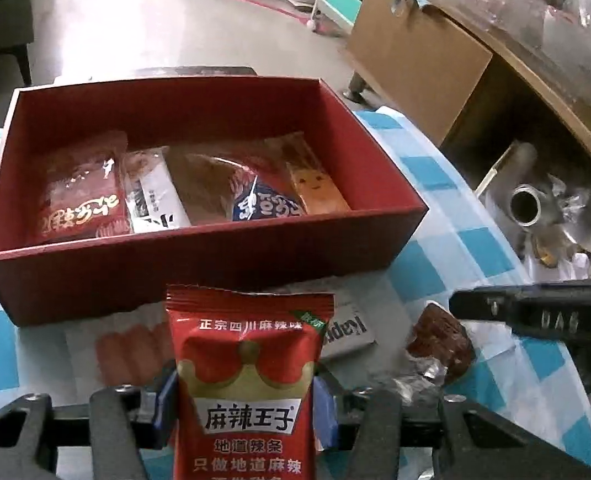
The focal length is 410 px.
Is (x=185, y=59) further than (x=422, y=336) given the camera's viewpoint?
Yes

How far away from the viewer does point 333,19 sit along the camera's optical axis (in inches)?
47.59

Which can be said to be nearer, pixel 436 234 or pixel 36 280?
pixel 36 280

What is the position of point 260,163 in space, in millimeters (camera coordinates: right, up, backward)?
(-29, 67, -353)

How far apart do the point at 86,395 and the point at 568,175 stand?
84.6 centimetres

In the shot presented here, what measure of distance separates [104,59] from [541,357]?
3.714 ft

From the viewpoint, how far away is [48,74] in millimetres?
853

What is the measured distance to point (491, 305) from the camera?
0.17m

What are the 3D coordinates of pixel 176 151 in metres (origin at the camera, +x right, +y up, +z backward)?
(-0.105, 0.081, -0.354)

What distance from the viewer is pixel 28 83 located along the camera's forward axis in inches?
31.16

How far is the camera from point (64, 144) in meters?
0.31

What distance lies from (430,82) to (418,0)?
0.571 feet

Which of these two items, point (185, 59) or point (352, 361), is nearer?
point (352, 361)

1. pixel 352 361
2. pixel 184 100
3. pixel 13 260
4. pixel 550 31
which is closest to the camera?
pixel 13 260

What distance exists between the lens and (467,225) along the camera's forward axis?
40.9cm

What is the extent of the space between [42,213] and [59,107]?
98 mm

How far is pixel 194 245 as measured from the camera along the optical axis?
0.714 ft

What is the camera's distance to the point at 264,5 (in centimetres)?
146.9

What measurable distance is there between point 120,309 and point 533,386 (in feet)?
1.12

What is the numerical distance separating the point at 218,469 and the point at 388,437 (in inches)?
2.90

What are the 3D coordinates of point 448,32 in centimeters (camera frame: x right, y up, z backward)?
(29.9, 39.3, -67.0)

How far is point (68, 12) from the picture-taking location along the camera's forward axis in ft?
3.70

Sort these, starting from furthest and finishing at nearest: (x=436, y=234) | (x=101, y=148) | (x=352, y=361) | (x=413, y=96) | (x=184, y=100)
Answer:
(x=413, y=96)
(x=436, y=234)
(x=184, y=100)
(x=101, y=148)
(x=352, y=361)
